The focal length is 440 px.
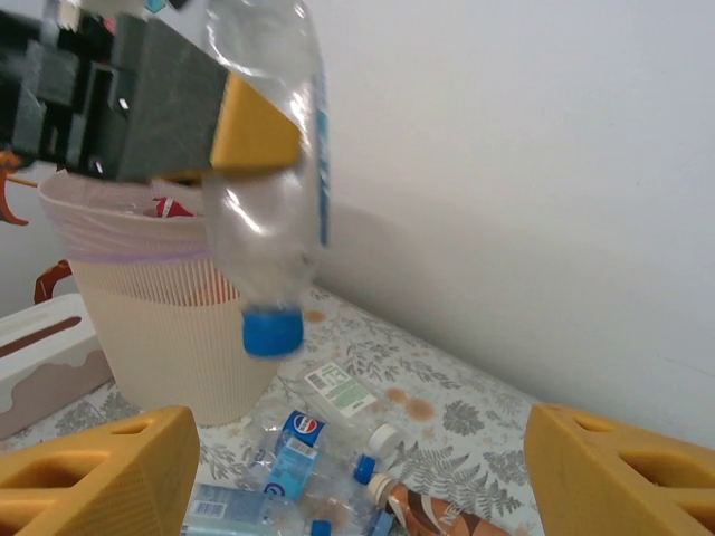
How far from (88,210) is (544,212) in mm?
542

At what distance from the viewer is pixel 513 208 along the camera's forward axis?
24.68 inches

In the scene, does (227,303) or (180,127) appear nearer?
(180,127)

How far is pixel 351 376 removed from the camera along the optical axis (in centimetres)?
60.9

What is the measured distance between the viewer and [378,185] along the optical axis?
76.4 cm

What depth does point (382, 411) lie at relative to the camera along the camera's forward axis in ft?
1.957

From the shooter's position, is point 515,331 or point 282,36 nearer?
point 282,36

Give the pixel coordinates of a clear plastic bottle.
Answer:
(269,213)

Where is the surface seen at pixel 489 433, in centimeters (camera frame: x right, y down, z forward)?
(17.7, 22.5, 59.2)

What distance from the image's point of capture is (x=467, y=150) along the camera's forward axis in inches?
25.19

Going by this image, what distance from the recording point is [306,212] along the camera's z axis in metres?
0.193

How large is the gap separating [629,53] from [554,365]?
0.431m

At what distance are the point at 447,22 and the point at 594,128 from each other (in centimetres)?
24.3

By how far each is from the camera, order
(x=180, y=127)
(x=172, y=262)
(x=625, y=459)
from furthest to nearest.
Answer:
(x=172, y=262) > (x=180, y=127) > (x=625, y=459)

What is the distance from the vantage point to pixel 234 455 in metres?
0.535

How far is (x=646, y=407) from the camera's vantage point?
1.983 feet

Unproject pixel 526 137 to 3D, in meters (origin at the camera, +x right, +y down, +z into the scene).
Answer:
(0.223, -0.172, 0.582)

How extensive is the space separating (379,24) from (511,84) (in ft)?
0.750

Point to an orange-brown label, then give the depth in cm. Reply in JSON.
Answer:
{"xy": [419, 508], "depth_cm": 44.5}
